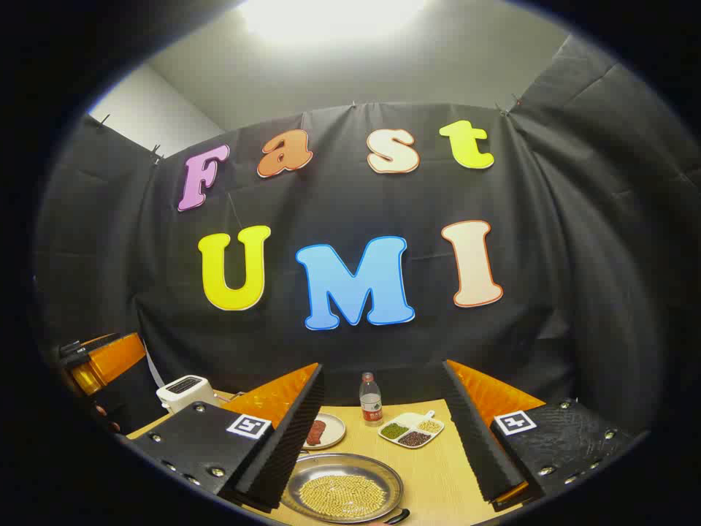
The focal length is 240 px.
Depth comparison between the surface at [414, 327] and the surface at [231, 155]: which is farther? the surface at [231, 155]
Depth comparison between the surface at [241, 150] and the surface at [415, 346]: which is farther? the surface at [241, 150]
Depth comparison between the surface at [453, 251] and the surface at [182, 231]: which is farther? the surface at [182, 231]
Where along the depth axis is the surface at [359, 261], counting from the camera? 72 cm
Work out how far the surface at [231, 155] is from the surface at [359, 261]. 79 cm
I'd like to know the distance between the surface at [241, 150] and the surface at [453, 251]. 97 cm
